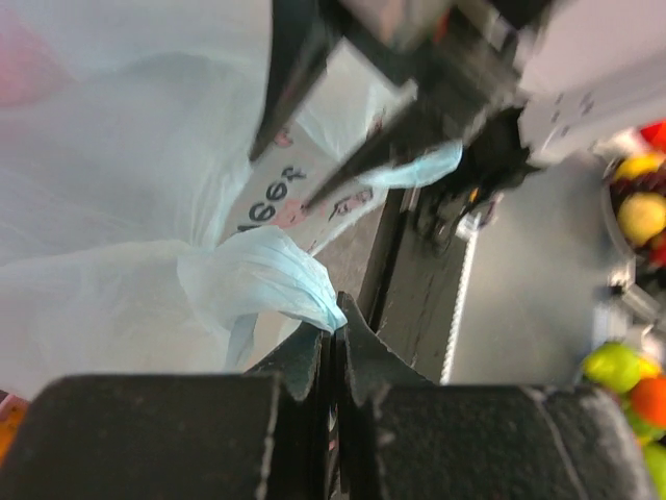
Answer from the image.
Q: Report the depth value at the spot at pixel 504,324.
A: 60.2 centimeters
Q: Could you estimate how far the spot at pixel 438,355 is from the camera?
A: 51.9 centimeters
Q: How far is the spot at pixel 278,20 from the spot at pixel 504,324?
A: 56.0 centimeters
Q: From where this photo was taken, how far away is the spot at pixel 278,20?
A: 15.0 centimeters
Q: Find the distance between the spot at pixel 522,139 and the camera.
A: 43.9 centimeters
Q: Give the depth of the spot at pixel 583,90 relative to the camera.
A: 39.3 centimeters
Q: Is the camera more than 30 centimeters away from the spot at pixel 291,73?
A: nope
